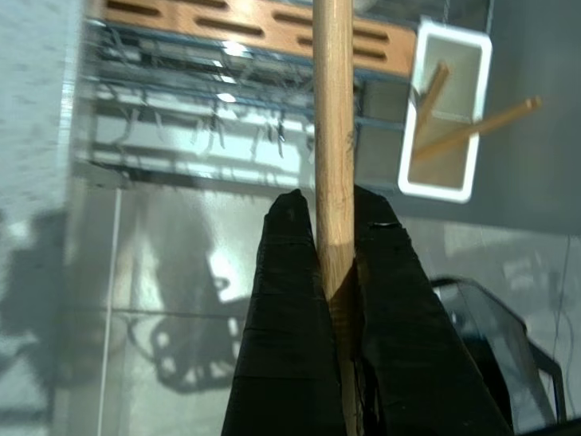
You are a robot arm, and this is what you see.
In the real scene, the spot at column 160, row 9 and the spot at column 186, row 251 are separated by 23.0 inches, point to point.
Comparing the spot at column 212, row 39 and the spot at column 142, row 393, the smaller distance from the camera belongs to the spot at column 212, row 39.
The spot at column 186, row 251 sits 38.5 inches from the camera.
